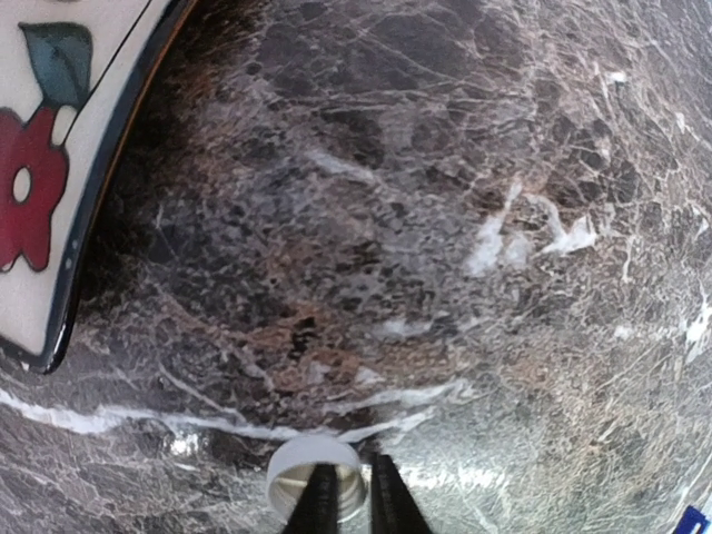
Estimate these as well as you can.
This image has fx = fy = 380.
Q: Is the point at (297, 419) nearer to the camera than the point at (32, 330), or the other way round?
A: The point at (32, 330)
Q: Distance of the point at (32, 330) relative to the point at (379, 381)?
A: 3.4 in
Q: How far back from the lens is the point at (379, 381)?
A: 3.7 in
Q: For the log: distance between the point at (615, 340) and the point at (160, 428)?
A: 5.6 in
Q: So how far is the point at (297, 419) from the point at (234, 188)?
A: 2.4 in
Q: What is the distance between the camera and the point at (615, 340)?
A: 4.1 in
